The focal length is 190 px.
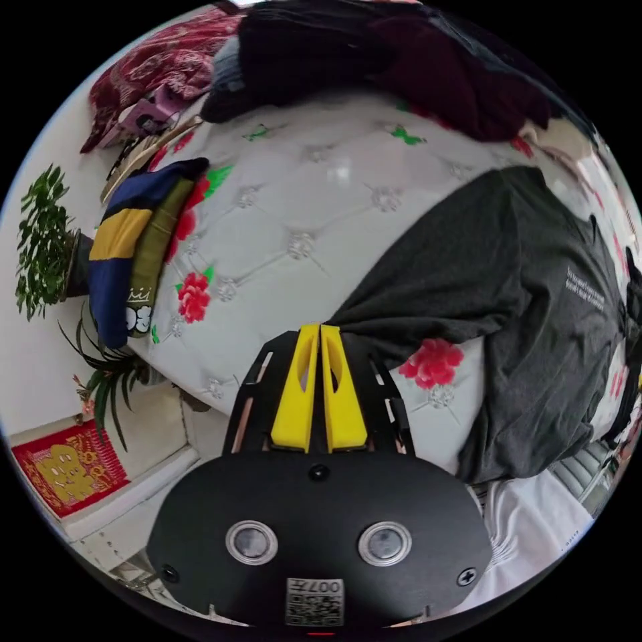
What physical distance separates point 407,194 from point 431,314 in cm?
14.6

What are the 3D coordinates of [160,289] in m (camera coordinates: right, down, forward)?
(-0.305, -0.069, 0.271)

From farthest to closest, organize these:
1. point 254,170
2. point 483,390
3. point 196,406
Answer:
point 196,406 > point 254,170 > point 483,390

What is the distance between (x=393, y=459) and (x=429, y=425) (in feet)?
0.608

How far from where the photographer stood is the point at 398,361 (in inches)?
7.47

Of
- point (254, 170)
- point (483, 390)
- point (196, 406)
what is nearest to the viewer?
point (483, 390)

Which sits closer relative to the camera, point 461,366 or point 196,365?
point 461,366

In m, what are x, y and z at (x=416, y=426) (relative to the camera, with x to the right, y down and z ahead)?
(0.110, 0.117, 0.187)

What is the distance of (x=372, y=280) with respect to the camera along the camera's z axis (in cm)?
19.6

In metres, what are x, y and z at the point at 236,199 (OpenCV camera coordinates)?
(-0.129, -0.190, 0.227)

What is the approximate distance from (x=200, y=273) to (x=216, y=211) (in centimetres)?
10.1

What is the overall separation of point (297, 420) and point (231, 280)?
22.5cm

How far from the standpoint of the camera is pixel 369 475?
4.4 centimetres

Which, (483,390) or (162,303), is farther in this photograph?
(162,303)

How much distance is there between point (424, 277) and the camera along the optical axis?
0.184 metres

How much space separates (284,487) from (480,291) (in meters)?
0.239

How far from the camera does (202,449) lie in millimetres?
1332

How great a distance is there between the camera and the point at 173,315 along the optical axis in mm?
261

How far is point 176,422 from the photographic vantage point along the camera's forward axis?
1.319 metres

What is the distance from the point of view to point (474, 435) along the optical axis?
6.54 inches

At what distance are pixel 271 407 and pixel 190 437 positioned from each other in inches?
81.85

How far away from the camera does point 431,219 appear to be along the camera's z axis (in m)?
0.174

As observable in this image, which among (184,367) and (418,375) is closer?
(418,375)
